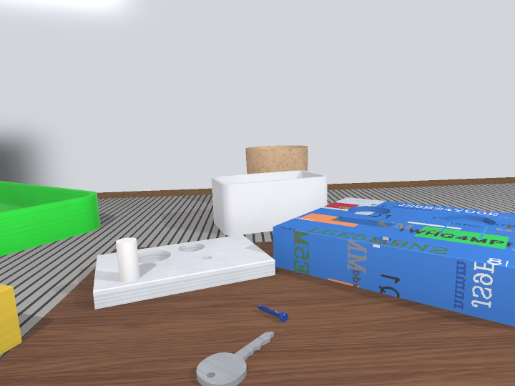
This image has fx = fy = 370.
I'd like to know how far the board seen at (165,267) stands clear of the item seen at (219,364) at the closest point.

7.8 centimetres.

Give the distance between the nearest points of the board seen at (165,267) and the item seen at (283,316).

4.8 centimetres.

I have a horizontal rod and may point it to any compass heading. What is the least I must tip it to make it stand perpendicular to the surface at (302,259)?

0°.

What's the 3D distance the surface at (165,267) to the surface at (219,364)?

11.8 centimetres.

